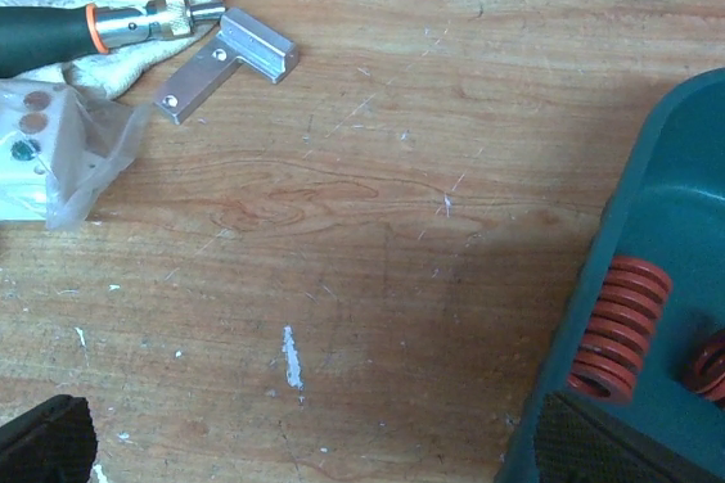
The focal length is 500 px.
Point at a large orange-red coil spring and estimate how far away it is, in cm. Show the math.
Position in the image: (615, 344)
Edges: (596, 396), (645, 261)
Apparent size = sqrt((645 - 596)**2 + (396 - 261)**2) = 144 px
Physical size ~ 5.4 cm
Depth = focal length * physical size / apparent size = 500 * 5.4 / 144 = 18.8 cm
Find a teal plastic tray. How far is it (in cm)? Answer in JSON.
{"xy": [663, 216], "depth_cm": 22.5}
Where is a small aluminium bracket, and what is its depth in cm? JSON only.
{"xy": [243, 41], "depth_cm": 27.4}
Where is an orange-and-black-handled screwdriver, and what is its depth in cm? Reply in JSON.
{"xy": [0, 41], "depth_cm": 25.9}
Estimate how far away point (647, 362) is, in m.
0.200
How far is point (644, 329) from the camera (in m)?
0.181
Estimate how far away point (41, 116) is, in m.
0.228
